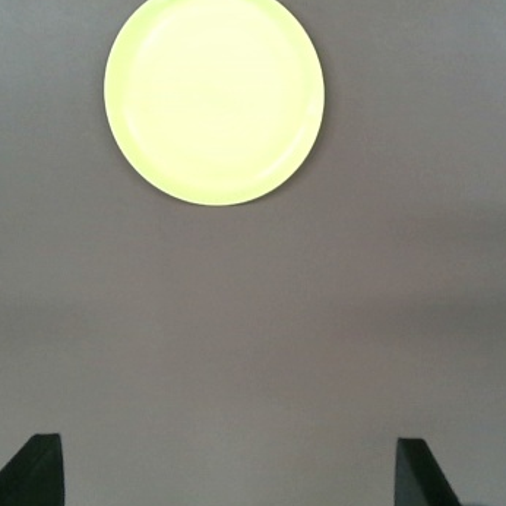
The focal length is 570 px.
Q: In which direction and by how much should the end effector translate sideways to align with the yellow plate located at column 212, row 82 (mm)? Just the number. Count left as positive.
A: 38
Q: Tell me whether the hand should shift up or down, as the wrist camera sees it, to point at the yellow plate located at column 212, row 82.
A: up
